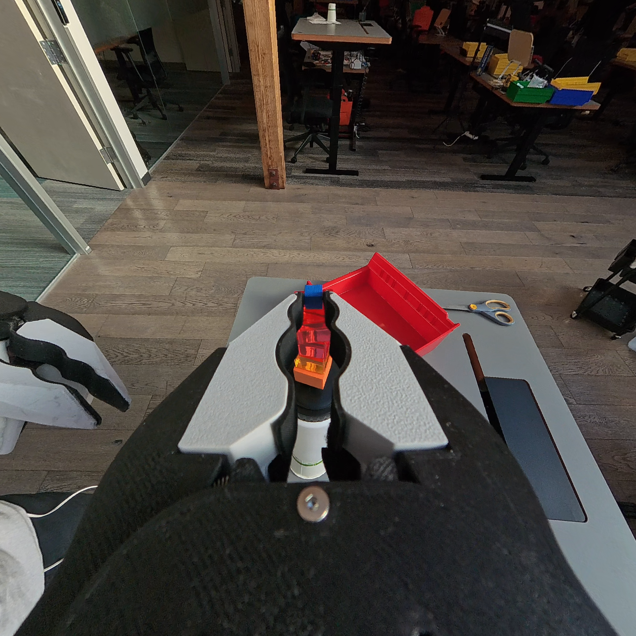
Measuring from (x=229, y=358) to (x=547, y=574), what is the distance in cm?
8.7

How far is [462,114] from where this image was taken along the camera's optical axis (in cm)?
392.2

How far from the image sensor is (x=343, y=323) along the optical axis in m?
0.107

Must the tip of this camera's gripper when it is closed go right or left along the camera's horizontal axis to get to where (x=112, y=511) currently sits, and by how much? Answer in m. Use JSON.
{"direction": "left", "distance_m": 0.039}

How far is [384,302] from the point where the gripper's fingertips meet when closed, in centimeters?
60.5

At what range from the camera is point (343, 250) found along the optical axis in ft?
6.718

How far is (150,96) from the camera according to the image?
3606 mm

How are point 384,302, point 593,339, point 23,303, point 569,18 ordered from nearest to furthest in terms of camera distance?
point 23,303, point 384,302, point 593,339, point 569,18

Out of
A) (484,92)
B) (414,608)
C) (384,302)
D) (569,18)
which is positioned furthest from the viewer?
(569,18)

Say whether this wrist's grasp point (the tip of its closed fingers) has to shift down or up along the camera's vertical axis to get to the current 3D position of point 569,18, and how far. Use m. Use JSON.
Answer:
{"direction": "up", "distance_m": 4.480}

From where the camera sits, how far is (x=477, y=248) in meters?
2.113

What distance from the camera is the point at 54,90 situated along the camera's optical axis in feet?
6.271

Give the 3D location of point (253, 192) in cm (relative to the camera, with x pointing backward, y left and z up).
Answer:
(-253.9, 61.6, 119.3)

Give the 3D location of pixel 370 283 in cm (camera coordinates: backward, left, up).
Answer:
(-76.2, -14.9, 9.9)

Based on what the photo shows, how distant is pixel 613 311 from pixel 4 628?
2.587 m

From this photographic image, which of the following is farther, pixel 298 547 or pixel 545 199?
pixel 545 199

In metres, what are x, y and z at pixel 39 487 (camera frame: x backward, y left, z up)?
(-1.070, 1.115, -0.681)

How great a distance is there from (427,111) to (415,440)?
18.576ft

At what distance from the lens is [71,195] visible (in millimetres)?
2411

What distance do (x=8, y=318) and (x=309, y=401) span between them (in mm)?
226

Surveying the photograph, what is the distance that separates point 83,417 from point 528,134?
365.2 cm

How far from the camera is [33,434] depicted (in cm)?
119.0

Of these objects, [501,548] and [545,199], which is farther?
[545,199]

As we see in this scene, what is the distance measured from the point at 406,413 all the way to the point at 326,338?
9.3cm

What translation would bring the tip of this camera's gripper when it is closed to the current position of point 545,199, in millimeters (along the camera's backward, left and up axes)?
(-2464, -2232, 1145)

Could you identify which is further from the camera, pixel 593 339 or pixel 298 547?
pixel 593 339

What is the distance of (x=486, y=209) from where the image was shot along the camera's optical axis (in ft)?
8.124
